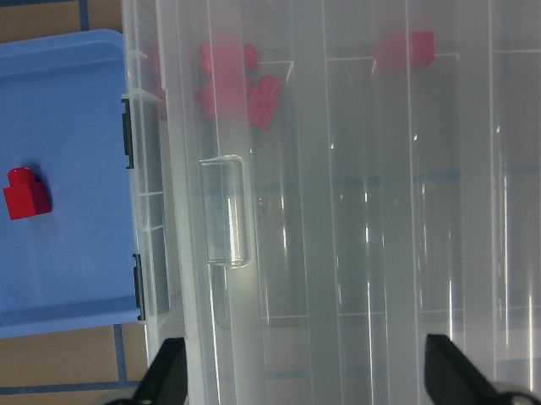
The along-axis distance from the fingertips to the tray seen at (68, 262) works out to 312 millimetres.
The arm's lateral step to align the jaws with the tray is 264 millimetres to the left.
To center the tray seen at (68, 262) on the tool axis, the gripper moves 264 millimetres to the left and 50 millimetres down.
